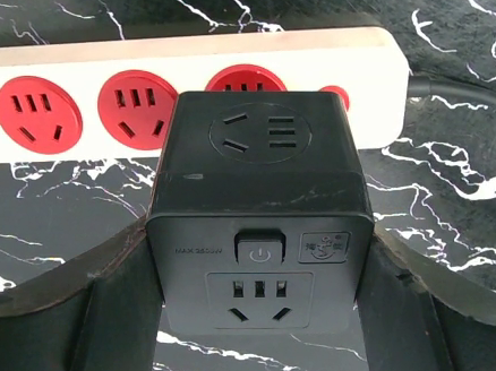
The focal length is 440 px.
Q1. In a photo editor, should I drag the black cube-shaped plastic plug adapter left or right to bring it horizontally closer to the white power strip?
A1. right

Q2. Camera's view: is leftward or rightward the way to push the black cube-shaped plastic plug adapter so it ends up touching the white power strip?
A2. rightward

Q3. If a radar at the camera scanned the scene, which of the black cube-shaped plastic plug adapter or the white power strip would give the longer echo delay?
A3. the white power strip

Q4. In a camera frame with z pointing forward, is the z-offset from the black cube-shaped plastic plug adapter to the white power strip negative or positive?
A4. positive

